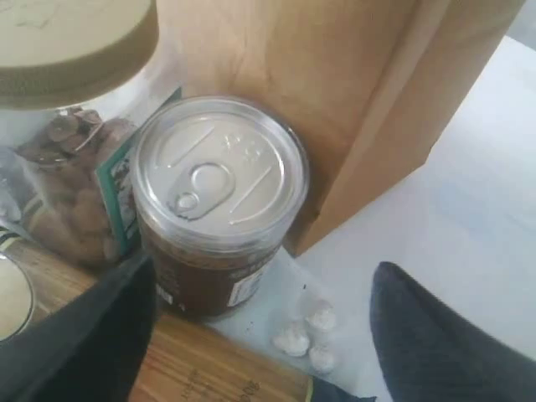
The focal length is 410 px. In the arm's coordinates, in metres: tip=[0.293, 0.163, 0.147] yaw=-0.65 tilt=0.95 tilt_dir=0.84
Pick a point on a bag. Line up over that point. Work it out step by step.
Bag: at (369, 77)
Spot straight below the gripper: (234, 366)
Error right in the picture ~ 0.038 m
Error up in the picture ~ 0.083 m
Picture right, in the arm's axes = (cos(yaw), sin(yaw)) = (cos(-0.65), sin(-0.65)) = (0.796, -0.605)
Picture up, in the arm's axes = (-sin(yaw), cos(yaw)) = (0.605, 0.796)
Move = error right * picture right + error up * picture up = 0.038 * (0.796, -0.605) + 0.083 * (0.605, 0.796) = (0.080, 0.043) m
New position = tip + move = (0.293, 0.163) + (0.080, 0.043) = (0.373, 0.206) m
Distance to move = sqrt(0.080**2 + 0.043**2) = 0.091 m
Lined up to begin with (within 0.02 m)? 0.091 >= 0.02, so no
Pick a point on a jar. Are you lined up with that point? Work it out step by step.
Jar: at (220, 169)
Spot straight below the gripper: (234, 366)
Error right in the picture ~ -0.016 m
Error up in the picture ~ 0.054 m
Picture right, in the arm's axes = (cos(yaw), sin(yaw)) = (cos(-0.65), sin(-0.65)) = (0.796, -0.605)
Picture up, in the arm's axes = (-sin(yaw), cos(yaw)) = (0.605, 0.796)
Move = error right * picture right + error up * picture up = -0.016 * (0.796, -0.605) + 0.054 * (0.605, 0.796) = (0.020, 0.053) m
New position = tip + move = (0.293, 0.163) + (0.020, 0.053) = (0.313, 0.216) m
Distance to move = sqrt(0.020**2 + 0.053**2) = 0.057 m
Lined up (within 0.02 m)? 0.057 >= 0.02, so no
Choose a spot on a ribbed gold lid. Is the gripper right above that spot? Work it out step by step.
Ribbed gold lid: at (68, 50)
Spot straight below the gripper: (234, 366)
Error right in the picture ~ -0.064 m
Error up in the picture ~ 0.062 m
Picture right, in the arm's axes = (cos(yaw), sin(yaw)) = (cos(-0.65), sin(-0.65)) = (0.796, -0.605)
Picture up, in the arm's axes = (-sin(yaw), cos(yaw)) = (0.605, 0.796)
Move = error right * picture right + error up * picture up = -0.064 * (0.796, -0.605) + 0.062 * (0.605, 0.796) = (-0.013, 0.088) m
New position = tip + move = (0.293, 0.163) + (-0.013, 0.088) = (0.280, 0.251) m
Distance to move = sqrt((-0.013)**2 + 0.088**2) = 0.089 m
Lined up (within 0.02 m)? 0.089 >= 0.02, so no
